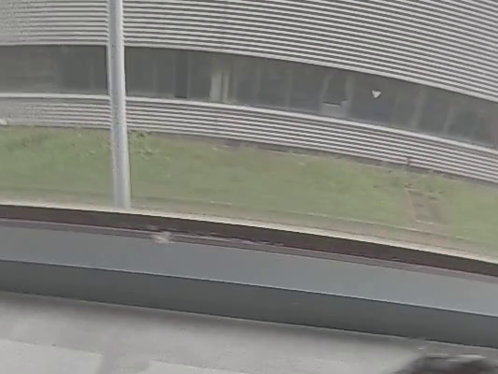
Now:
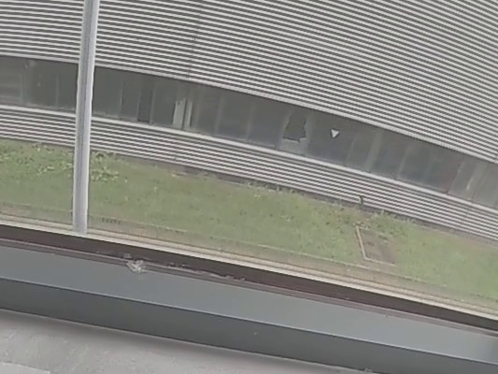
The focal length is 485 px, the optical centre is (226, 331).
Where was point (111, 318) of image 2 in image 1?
[134, 296]
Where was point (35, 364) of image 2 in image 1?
[55, 350]
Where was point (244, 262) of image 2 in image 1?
[276, 226]
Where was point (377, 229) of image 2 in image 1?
[421, 180]
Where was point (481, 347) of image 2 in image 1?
out of view
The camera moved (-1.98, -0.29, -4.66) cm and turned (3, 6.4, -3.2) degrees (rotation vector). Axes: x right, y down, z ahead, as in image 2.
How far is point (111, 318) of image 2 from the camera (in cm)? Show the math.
Same point in image 1: (134, 296)
Lens distortion: small
Without the rotation = (134, 296) rotated by (-3, -6.4, 3.2) degrees = (78, 314)
Disparity in x = 78 - 111 = -33 px
Pixels from centre = 78 - 226 = -148 px
Depth = (focal length * move right - pixels from centre * move ahead) / disparity = (485 * (-1.98) - (-148) * (-4.66)) / (-33) = (-960.3 - 689.68) / (-33) = -1649.98 / (-33) = 50.0 cm
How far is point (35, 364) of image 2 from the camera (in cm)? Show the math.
Same point in image 1: (55, 350)
Lens distortion: too large to triangulate
Estimated depth: about 46.6 cm
